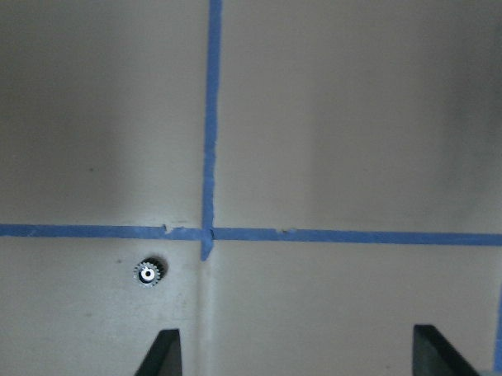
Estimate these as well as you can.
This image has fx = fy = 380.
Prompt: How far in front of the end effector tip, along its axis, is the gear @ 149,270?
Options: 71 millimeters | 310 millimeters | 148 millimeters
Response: 148 millimeters

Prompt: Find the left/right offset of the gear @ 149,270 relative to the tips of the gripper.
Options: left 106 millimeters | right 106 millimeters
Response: left 106 millimeters

